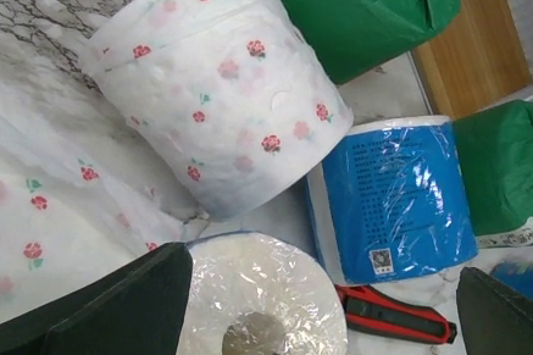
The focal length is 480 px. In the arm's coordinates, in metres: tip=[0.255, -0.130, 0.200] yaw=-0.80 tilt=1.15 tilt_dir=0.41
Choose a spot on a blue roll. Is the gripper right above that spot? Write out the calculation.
Blue roll: at (388, 206)
Spot straight below the gripper: (209, 283)
Offset right in the image ≈ 0.122 m
Offset up in the image ≈ 0.049 m
Image right, in the arm's axes = (cos(yaw), sin(yaw)) = (cos(-0.80), sin(-0.80)) = (0.697, -0.717)
Image up, in the arm's axes = (-sin(yaw), cos(yaw)) = (0.717, 0.697)
Move = offset right × image right + offset up × image up = 0.122 × (0.697, -0.717) + 0.049 × (0.717, 0.697) = (0.120, -0.053) m
New position = tip + move = (0.255, -0.130) + (0.120, -0.053) = (0.375, -0.183) m
Distance to move = √(0.120² + (-0.053)²) = 0.131 m
Lined up (within 0.02 m)? 0.131 ≥ 0.02, so no
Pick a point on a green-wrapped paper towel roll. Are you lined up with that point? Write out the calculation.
Green-wrapped paper towel roll: at (523, 173)
Spot straight below the gripper: (209, 283)
Offset right in the image ≈ 0.227 m
Offset up in the image ≈ 0.080 m
Image right, in the arm's axes = (cos(yaw), sin(yaw)) = (cos(-0.80), sin(-0.80)) = (0.697, -0.717)
Image up, in the arm's axes = (-sin(yaw), cos(yaw)) = (0.717, 0.697)
Move = offset right × image right + offset up × image up = 0.227 × (0.697, -0.717) + 0.080 × (0.717, 0.697) = (0.216, -0.107) m
New position = tip + move = (0.255, -0.130) + (0.216, -0.107) = (0.471, -0.237) m
Distance to move = √(0.216² + (-0.107)²) = 0.241 m
Lined up (within 0.02 m)? 0.241 ≥ 0.02, so no
